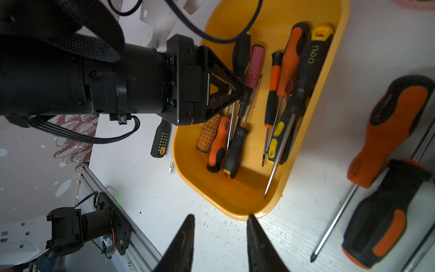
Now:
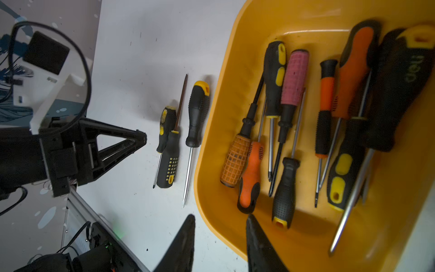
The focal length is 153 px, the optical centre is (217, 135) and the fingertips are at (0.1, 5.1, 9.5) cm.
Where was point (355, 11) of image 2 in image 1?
[292, 16]
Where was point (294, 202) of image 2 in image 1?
[240, 159]
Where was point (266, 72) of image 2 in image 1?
[237, 60]
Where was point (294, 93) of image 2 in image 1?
[252, 79]
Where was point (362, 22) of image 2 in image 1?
[296, 24]
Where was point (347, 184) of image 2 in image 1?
[278, 143]
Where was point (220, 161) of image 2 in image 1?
[197, 132]
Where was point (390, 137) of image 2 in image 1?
[303, 105]
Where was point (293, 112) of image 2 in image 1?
[250, 94]
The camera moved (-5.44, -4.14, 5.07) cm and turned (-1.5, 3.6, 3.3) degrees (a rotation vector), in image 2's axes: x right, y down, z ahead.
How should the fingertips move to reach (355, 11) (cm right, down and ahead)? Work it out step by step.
Match in image 1: (292, 16)
Lens distortion: small
Corrected for the turn = (292, 16) rotated by (1.5, -3.6, -3.3) degrees = (275, 9)
Parallax in x = 275 - 355 = -80 px
Pixels from centre = 275 - 217 = 58 px
Depth = (focal length * move right - pixels from centre * move ahead) / parallax = (153 * (-5.44) - 58 * 5.07) / (-80) = (-832.32 - 294.06) / (-80) = -1126.38 / (-80) = 14.1 cm
Right of the camera: about 12.8 cm
Down from the camera: about -10.7 cm
From the fingertips = (right, down, depth) - fingertips = (12.8, -10.7, 14.1) - (0.1, 5.1, 9.5) = (12.7, -15.8, 4.6) cm
If I closed now, would that point be between the fingertips? no
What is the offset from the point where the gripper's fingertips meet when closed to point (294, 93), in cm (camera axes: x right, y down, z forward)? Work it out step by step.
Match in image 1: (252, 79)
Lens distortion: small
Corrected for the turn = (252, 79) rotated by (1.5, -3.6, -3.3) degrees = (239, 73)
Parallax in x = 239 - 294 = -55 px
Pixels from centre = 239 - 217 = 22 px
Depth = (focal length * move right - pixels from centre * move ahead) / parallax = (153 * (-5.44) - 22 * 5.07) / (-55) = (-832.32 - 111.54) / (-55) = -943.86 / (-55) = 17.2 cm
Right of the camera: about 8.7 cm
Down from the camera: about -4.3 cm
From the fingertips = (right, down, depth) - fingertips = (8.7, -4.3, 17.2) - (0.1, 5.1, 9.5) = (8.6, -9.4, 7.7) cm
If I closed now, would that point be between the fingertips? no
